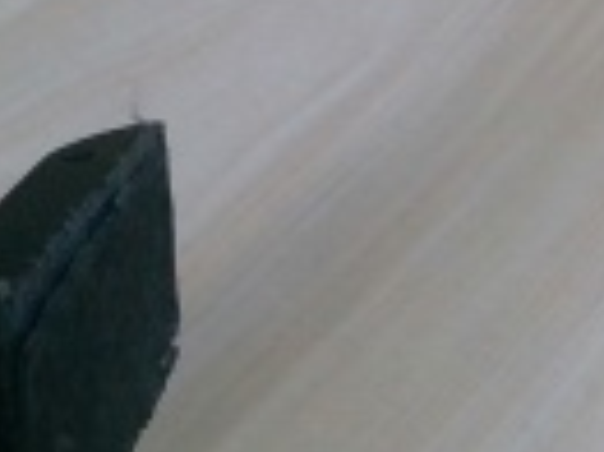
1. Compute the norm of the vector from the spot at pixel (x=527, y=113) to the spot at pixel (x=62, y=315). (Unit: centimeters) Round it. Format: JSON
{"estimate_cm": 19}
2. how far is the spot at pixel (x=20, y=445) from the spot at pixel (x=219, y=53) in real life
(Unit: centimeters) Round it. Format: JSON
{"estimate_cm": 18}
3. Determine the additional camera distance of the spot at pixel (x=527, y=113) over the spot at pixel (x=62, y=315). (Unit: centimeters) Round it. Format: JSON
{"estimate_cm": 17}
4. Estimate the camera's range to the spot at pixel (x=601, y=445). (Unit: centimeters) Round it. Format: JSON
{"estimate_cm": 22}
5. Can you tell how far the spot at pixel (x=20, y=445) is from the camera? (Unit: centimeters) Round it. Format: JSON
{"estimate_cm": 7}
6. the depth at the spot at pixel (x=205, y=352)? (Unit: centimeters) Round it. Format: JSON
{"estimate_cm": 22}
